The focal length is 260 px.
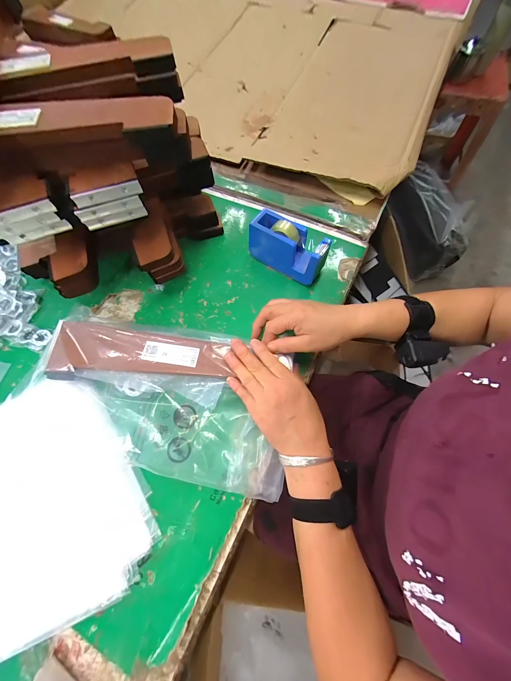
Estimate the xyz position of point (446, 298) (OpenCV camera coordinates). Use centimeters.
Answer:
(26.2, -5.8, 35.4)

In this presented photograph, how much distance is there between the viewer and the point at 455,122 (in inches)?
59.11

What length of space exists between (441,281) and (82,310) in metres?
1.417

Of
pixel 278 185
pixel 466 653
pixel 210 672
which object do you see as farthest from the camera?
pixel 210 672

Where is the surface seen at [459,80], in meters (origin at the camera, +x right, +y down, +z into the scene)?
(0.841, -1.072, 1.065)

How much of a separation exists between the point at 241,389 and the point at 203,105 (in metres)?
0.868

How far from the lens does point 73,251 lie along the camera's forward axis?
1.248 feet

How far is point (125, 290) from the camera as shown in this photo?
0.466 metres

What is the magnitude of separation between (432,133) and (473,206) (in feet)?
2.338

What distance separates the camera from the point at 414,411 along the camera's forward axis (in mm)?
303

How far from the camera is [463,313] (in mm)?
345

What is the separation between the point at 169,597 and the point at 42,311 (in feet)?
1.543

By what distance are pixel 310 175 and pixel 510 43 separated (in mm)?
2293

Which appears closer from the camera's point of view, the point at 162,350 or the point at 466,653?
the point at 466,653

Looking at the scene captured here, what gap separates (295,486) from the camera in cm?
29.8

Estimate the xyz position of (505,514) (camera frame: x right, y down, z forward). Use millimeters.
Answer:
(173, 121, 179)

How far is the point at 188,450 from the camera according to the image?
1.194 ft

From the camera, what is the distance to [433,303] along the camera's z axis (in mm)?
355

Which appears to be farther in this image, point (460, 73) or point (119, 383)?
point (460, 73)

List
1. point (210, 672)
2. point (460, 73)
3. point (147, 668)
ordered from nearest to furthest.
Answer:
1. point (147, 668)
2. point (210, 672)
3. point (460, 73)

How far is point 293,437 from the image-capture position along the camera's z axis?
0.305m

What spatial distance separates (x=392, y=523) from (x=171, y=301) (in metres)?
0.430

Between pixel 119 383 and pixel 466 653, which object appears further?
pixel 119 383
